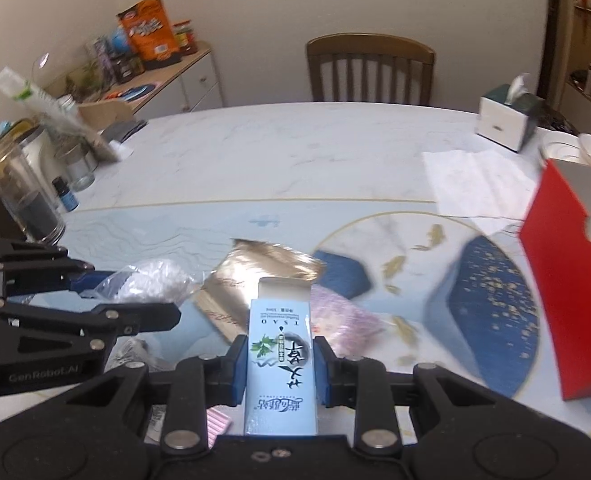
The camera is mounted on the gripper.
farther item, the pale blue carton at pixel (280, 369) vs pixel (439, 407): pale blue carton at pixel (280, 369)
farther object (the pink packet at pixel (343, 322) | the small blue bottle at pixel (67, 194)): small blue bottle
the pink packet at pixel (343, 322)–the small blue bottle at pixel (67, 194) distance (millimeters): 480
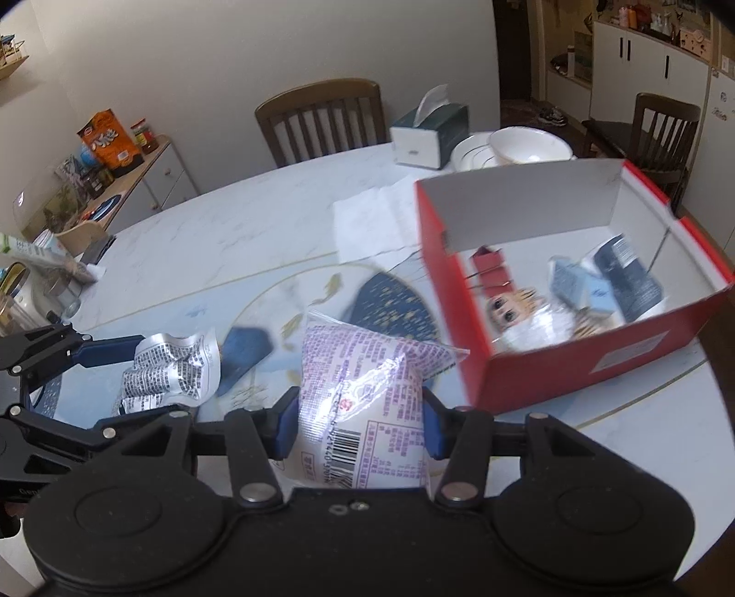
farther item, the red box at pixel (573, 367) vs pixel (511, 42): pixel (511, 42)
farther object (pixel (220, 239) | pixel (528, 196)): pixel (220, 239)
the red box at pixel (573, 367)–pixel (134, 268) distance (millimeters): 684
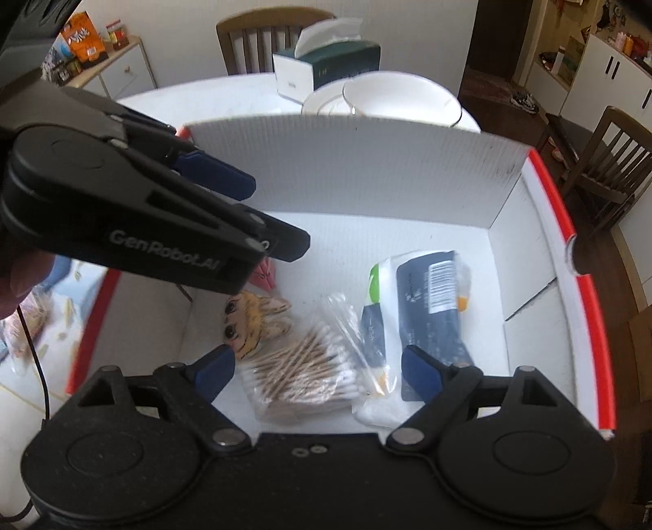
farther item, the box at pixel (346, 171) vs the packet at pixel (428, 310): box
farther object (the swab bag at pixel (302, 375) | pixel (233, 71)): pixel (233, 71)
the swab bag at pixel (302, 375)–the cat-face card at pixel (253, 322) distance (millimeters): 48
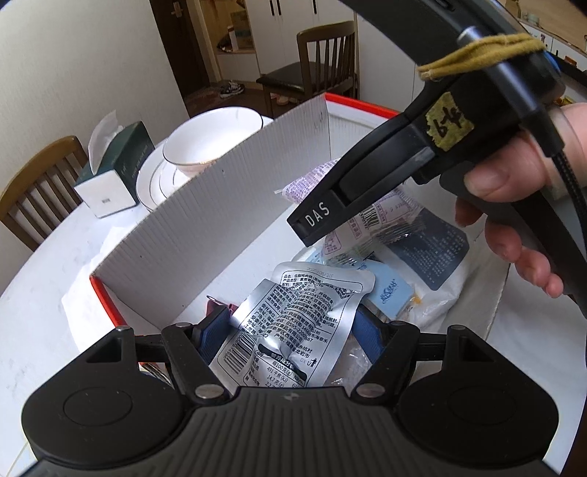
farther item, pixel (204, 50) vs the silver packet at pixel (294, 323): pixel (204, 50)
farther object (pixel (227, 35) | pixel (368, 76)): pixel (227, 35)
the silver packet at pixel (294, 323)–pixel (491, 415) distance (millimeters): 96
